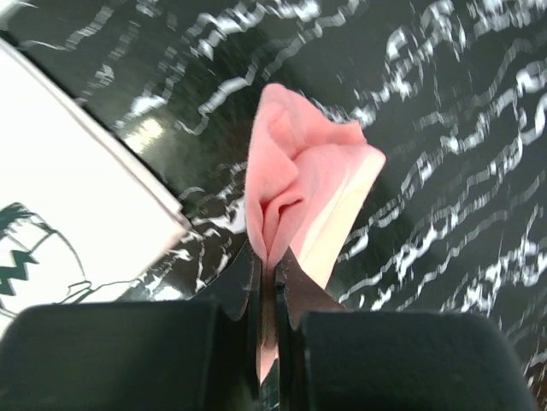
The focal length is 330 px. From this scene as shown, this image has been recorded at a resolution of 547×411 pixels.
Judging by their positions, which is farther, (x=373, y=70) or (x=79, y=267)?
(x=373, y=70)

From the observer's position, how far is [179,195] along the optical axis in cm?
30.1

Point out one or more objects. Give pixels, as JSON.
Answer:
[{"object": "pink cloth", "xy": [299, 171]}]

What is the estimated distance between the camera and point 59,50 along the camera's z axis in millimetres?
263

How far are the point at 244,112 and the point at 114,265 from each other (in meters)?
0.174

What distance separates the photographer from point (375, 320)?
36 mm

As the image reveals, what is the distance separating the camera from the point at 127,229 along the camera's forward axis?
27.9 centimetres

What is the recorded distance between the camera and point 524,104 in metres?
0.346

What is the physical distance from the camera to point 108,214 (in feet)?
0.900

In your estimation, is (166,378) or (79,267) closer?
(166,378)

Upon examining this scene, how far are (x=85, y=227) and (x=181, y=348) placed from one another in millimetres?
270

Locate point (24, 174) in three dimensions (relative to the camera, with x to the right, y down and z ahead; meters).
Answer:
(-0.196, -0.027, 0.258)

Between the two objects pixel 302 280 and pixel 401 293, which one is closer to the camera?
pixel 302 280

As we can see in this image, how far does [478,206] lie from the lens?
360mm

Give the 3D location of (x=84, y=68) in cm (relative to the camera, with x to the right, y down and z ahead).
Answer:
(-15.5, -11.4, 26.8)

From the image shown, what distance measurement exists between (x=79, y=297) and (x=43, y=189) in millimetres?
93

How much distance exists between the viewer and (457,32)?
319mm

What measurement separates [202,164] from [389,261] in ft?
0.708
